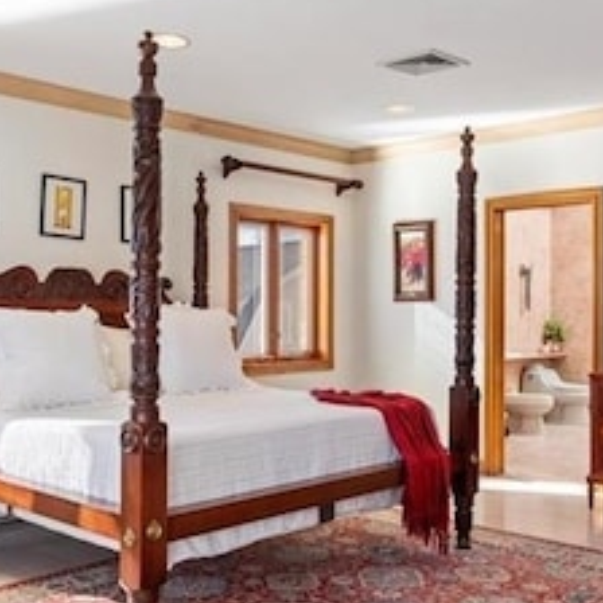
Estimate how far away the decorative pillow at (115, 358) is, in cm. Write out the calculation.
Endpoints: (114, 328), (124, 390)
True size ≈ 36.6 cm
Size in pixels = √((124 − 114)² + (390 − 328)²) = 63 px
Focal length ≈ 880 px
Depth = focal length × true size / size in pixels = 880 × 36.6 / 63 = 511.2 cm
